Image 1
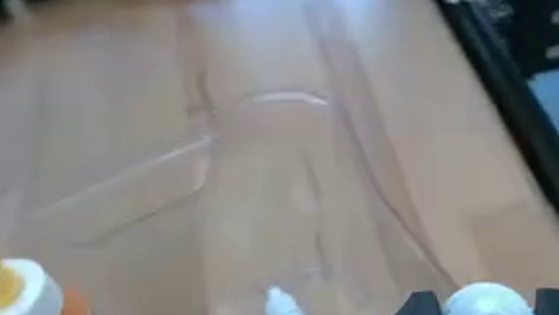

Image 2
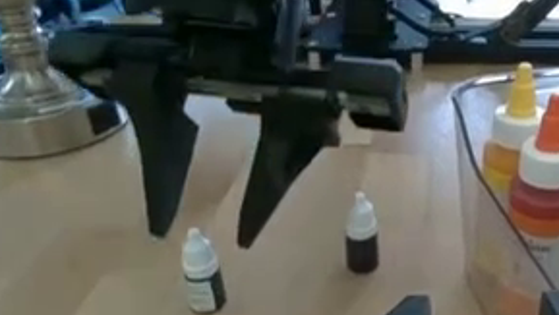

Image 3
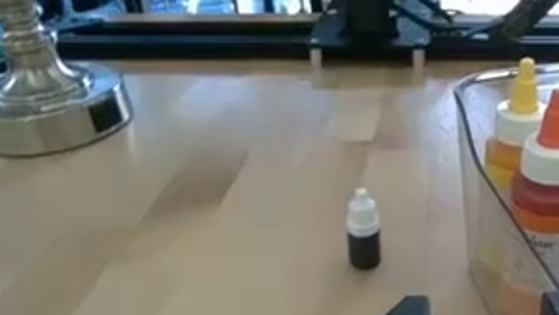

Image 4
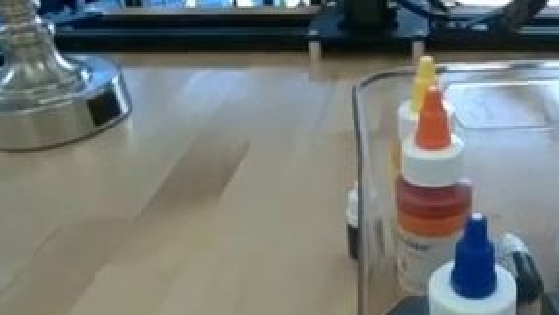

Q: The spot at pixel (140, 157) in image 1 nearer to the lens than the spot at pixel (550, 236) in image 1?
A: nope
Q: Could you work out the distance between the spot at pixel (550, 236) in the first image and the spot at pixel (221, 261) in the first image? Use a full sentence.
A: The real-world distance between the spot at pixel (550, 236) in the first image and the spot at pixel (221, 261) in the first image is approximately 7.1in.
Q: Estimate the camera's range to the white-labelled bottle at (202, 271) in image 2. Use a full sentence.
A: The distance from the camera to the white-labelled bottle at (202, 271) in image 2 is 13.2in.
